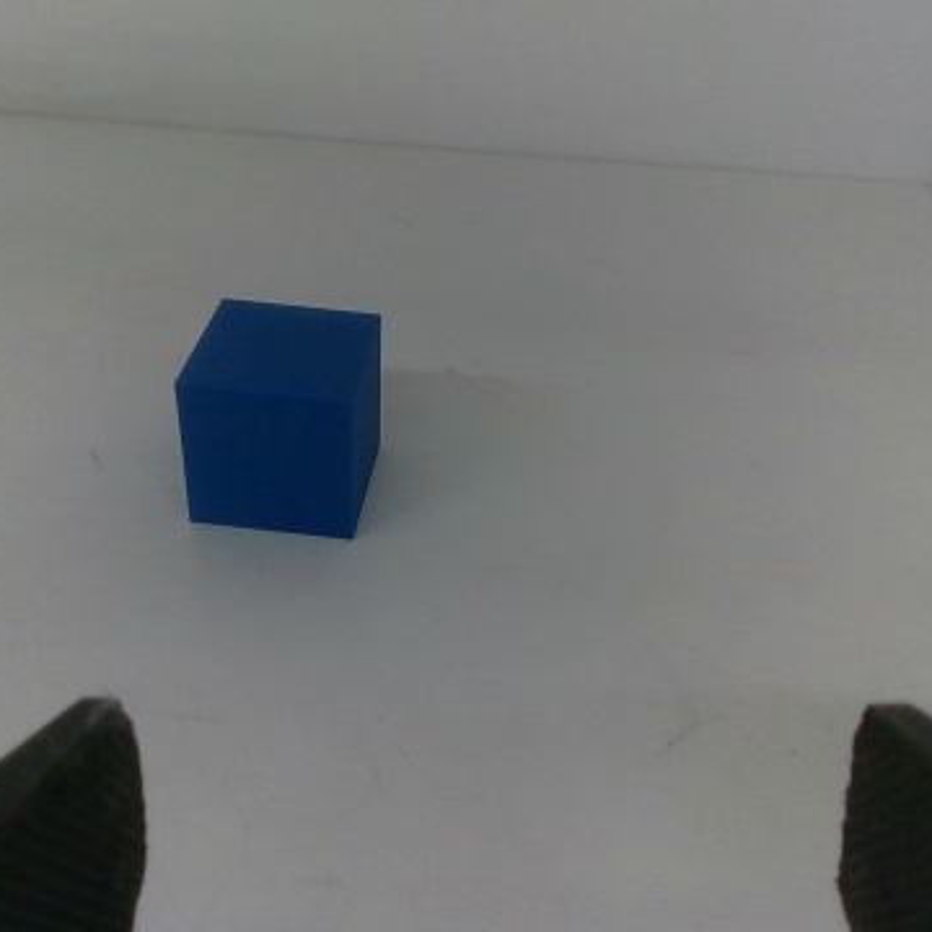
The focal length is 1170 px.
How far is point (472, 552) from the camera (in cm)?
36.6
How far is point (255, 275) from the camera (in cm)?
50.0
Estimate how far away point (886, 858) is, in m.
0.11
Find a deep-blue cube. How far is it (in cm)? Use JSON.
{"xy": [280, 374], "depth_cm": 34.5}
